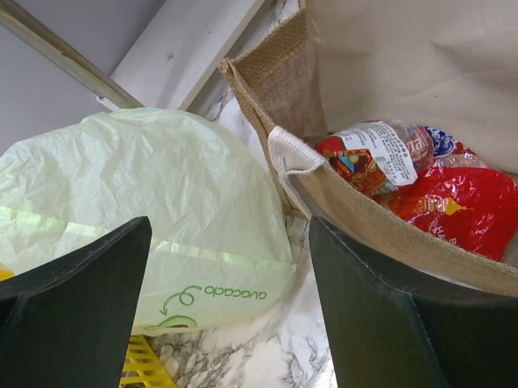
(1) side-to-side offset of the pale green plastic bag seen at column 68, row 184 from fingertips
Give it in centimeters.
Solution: left 14.8 centimeters
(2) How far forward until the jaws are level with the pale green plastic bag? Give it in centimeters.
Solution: 11.5 centimeters
